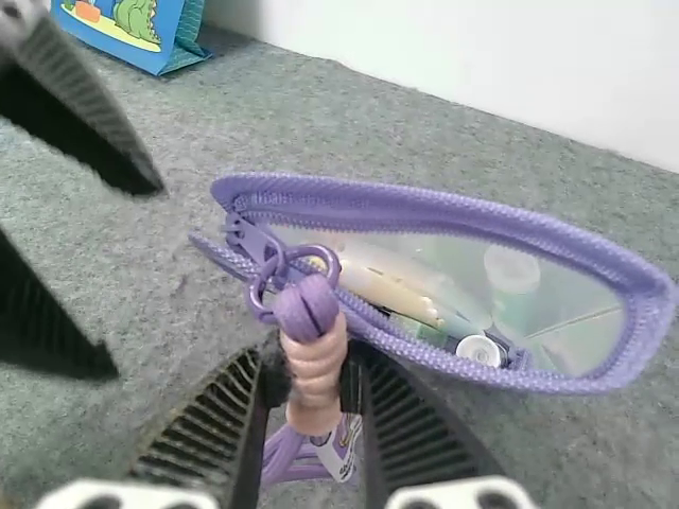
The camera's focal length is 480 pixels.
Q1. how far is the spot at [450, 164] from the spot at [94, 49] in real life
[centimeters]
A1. 44.2 cm.

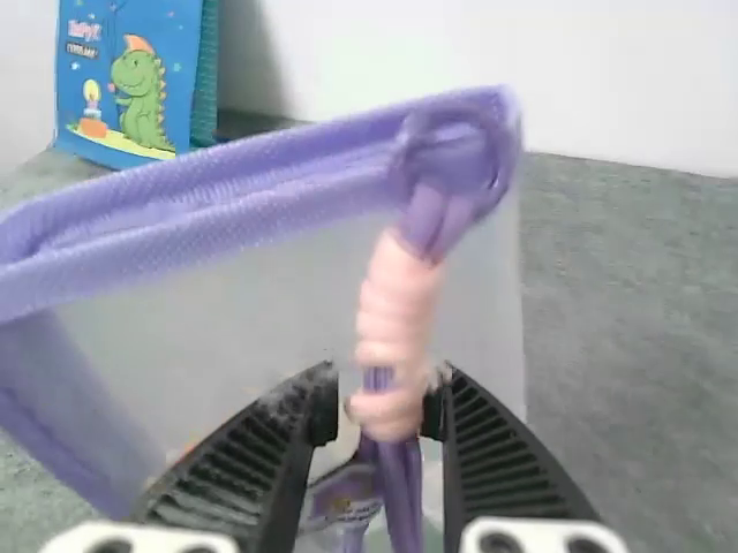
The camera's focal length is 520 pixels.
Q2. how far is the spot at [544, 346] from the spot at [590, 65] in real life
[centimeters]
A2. 22.6 cm.

